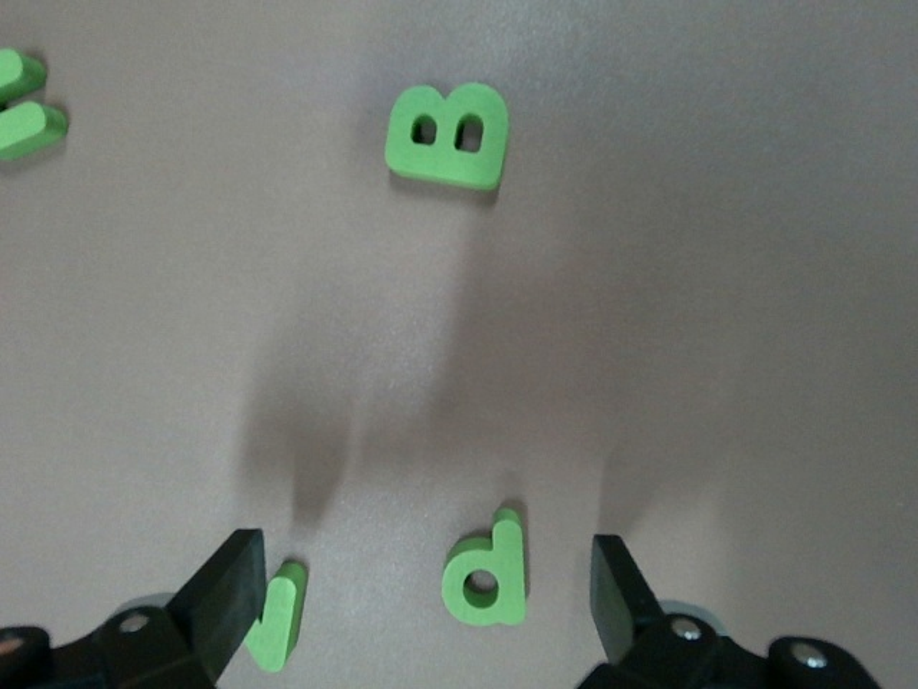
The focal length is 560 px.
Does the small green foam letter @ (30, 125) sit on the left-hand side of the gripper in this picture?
yes

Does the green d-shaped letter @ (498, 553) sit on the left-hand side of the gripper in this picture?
no

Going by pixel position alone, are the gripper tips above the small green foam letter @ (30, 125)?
no

